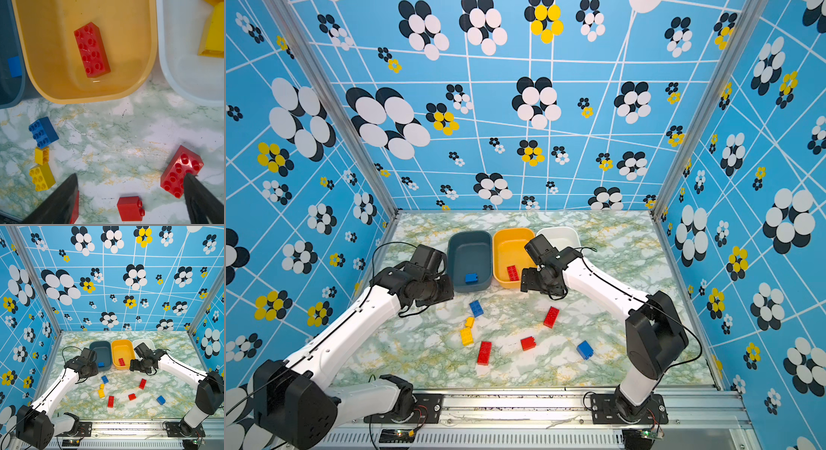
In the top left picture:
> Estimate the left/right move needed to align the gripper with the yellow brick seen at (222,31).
95mm to the right
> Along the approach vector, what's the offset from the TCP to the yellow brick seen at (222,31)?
83mm
